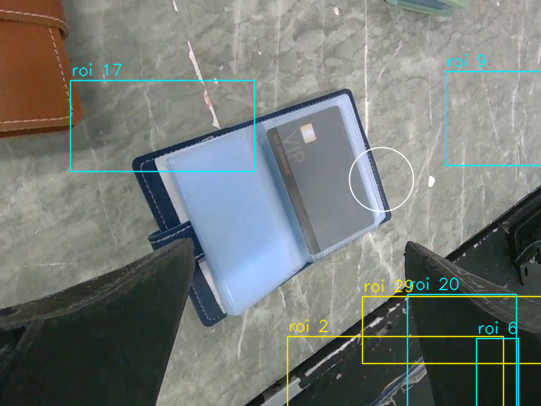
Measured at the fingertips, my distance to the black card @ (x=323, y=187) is 95 mm.
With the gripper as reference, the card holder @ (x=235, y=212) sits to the left.
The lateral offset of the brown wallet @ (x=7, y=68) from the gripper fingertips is 114 mm to the left.
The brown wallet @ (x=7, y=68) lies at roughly 142 mm from the camera.
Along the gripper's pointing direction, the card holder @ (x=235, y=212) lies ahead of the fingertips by 45 mm.
